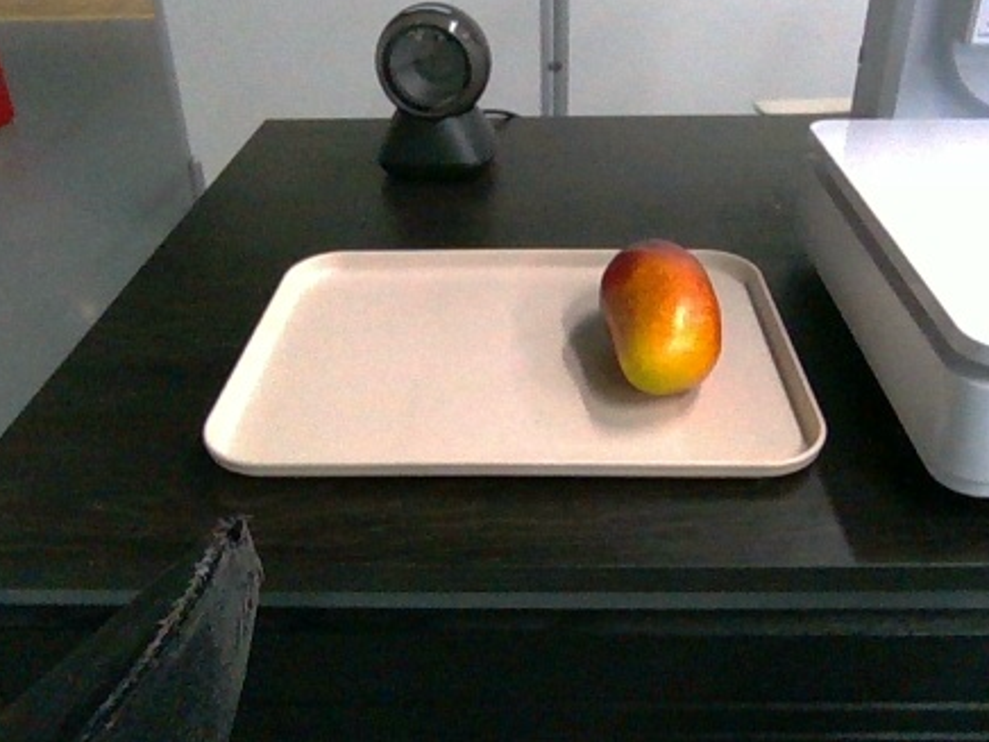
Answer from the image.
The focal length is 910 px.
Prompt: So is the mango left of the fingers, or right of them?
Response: Relative to the end effector, the mango falls on the right.

